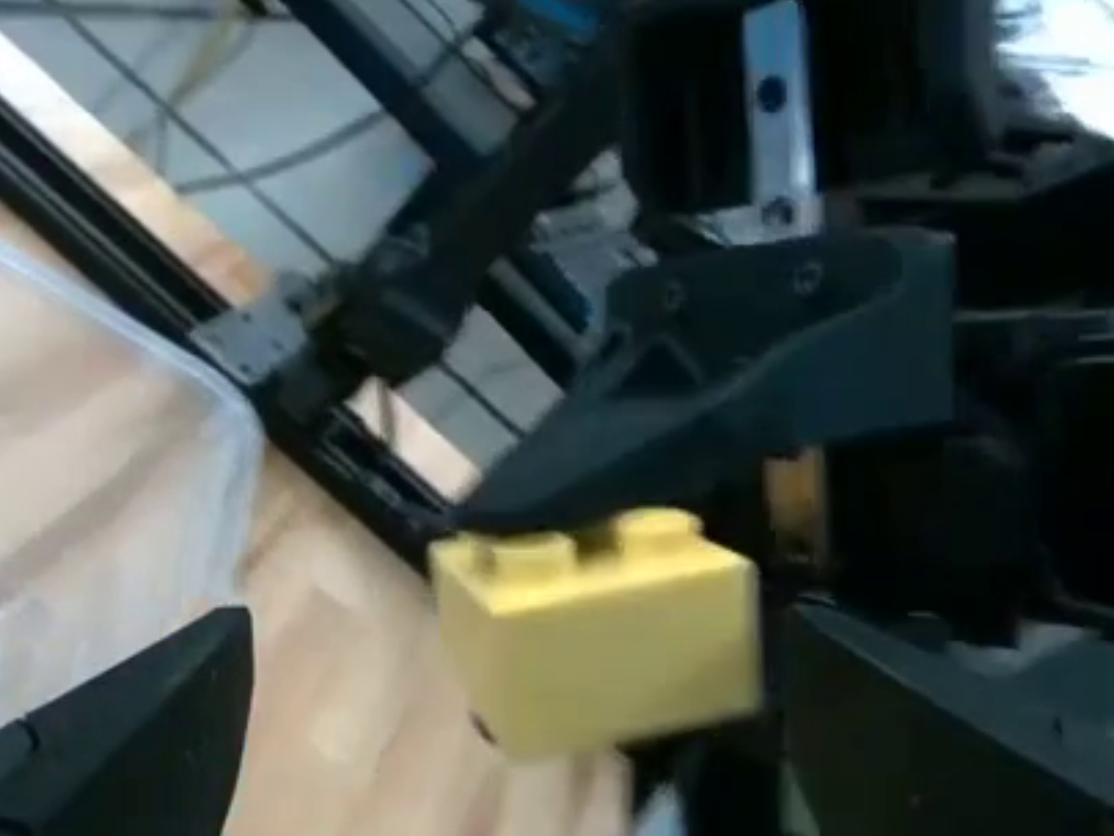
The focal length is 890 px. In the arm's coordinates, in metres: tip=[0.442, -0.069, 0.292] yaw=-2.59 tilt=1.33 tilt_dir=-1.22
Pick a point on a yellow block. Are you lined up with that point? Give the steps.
Yellow block: pixel (603, 628)
Going straight down, the gripper lands at: (513, 638)
Gap right in the image: about 0.006 m
Gap up in the image: about -0.002 m
Image right, in the arm's axes = (cos(yaw), sin(yaw)) = (cos(-2.59), sin(-2.59)) = (-0.852, -0.524)
Image up, in the arm's axes = (-sin(yaw), cos(yaw)) = (0.524, -0.852)
Move = gap right * image right + gap up * image up = 0.006 * (-0.852, -0.524) + (-0.002) * (0.524, -0.852) = (-0.006, -0.001) m
Goal = tip + move = (0.442, -0.069) + (-0.006, -0.001) = (0.436, -0.070) m
Length of the move = sqrt((-0.006)^2 + (-0.001)^2) = 0.006 m
Lined up (within 0.02 m)? 0.006 < 0.02, so yes
